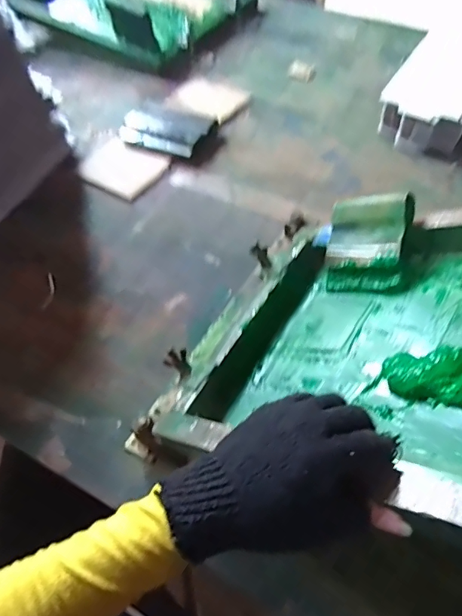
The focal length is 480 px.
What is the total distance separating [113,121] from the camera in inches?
40.13

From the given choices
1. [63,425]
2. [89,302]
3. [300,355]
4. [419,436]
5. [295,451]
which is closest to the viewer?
[295,451]

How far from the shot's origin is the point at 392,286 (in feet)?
1.724

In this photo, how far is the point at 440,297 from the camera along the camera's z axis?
1.589 feet

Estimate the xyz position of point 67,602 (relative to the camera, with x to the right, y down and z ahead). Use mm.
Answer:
(-106, 193, 311)

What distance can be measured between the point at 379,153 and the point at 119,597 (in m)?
0.782

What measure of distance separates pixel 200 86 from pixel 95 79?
231mm

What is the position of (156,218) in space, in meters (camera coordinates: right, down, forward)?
(-0.119, -0.144, 0.813)

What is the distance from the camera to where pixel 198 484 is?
0.322 metres

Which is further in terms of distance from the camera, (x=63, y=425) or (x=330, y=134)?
(x=330, y=134)

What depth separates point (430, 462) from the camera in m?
0.353

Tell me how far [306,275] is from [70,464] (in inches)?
14.49

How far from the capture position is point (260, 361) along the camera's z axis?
553 millimetres

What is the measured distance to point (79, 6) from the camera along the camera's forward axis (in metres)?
1.308

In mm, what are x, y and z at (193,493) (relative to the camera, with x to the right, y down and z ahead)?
(-25, 126, 317)

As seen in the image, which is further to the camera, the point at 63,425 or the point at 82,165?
the point at 82,165

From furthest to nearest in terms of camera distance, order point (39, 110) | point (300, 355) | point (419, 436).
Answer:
point (39, 110), point (300, 355), point (419, 436)

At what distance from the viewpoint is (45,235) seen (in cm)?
86.1

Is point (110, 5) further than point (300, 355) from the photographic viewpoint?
Yes

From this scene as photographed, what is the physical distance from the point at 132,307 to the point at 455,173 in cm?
58.3

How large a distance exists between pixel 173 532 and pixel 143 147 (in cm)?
75.0

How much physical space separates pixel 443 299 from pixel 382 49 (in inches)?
32.90

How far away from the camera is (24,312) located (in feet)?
2.568
